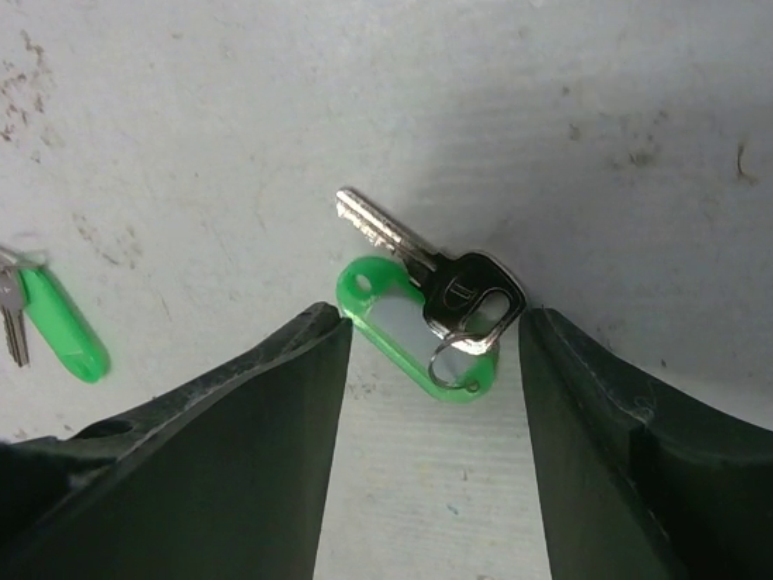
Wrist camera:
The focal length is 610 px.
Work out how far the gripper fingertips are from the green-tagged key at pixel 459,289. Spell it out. Nine millimetres
